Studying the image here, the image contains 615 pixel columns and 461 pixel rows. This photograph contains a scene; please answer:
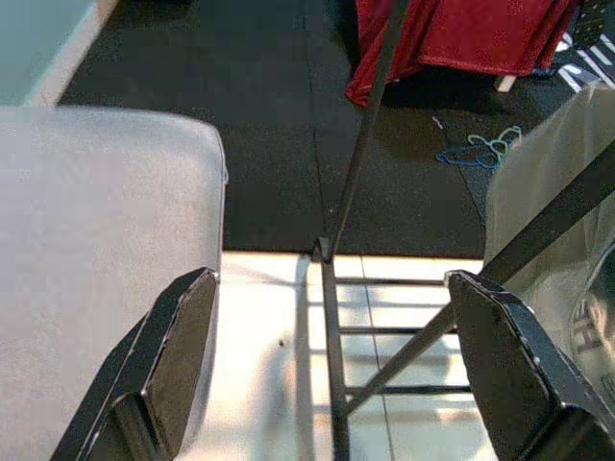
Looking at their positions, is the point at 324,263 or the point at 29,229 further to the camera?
the point at 324,263

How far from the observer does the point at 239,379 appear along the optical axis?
756mm

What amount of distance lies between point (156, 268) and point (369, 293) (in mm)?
555

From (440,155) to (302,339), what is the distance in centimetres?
79.8

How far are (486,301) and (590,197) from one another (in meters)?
0.16

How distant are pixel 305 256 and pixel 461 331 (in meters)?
0.86

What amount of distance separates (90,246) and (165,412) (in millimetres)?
470

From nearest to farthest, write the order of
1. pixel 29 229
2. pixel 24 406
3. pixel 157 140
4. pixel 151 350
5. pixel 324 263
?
pixel 151 350 < pixel 24 406 < pixel 29 229 < pixel 157 140 < pixel 324 263

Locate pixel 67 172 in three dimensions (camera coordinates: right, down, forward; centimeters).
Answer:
(-34.2, -7.8, 54.5)

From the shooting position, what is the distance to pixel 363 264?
0.97 m

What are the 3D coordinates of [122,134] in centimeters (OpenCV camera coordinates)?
(-29.8, -14.6, 61.5)

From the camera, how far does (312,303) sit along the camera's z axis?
0.88 m

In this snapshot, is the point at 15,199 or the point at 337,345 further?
the point at 337,345

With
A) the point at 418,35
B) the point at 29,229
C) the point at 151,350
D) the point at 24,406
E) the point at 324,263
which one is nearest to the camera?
the point at 151,350

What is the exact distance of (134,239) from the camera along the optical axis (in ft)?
1.63

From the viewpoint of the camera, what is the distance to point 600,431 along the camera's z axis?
2.51 inches

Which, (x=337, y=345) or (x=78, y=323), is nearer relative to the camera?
(x=78, y=323)

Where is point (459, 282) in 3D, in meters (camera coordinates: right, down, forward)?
(0.040, 0.015, 0.105)

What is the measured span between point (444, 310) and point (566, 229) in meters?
0.14

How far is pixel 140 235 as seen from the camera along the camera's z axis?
0.50m

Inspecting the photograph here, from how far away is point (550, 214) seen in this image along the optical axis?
223 millimetres

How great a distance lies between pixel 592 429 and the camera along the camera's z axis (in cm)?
6.4

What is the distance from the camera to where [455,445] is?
2.413ft
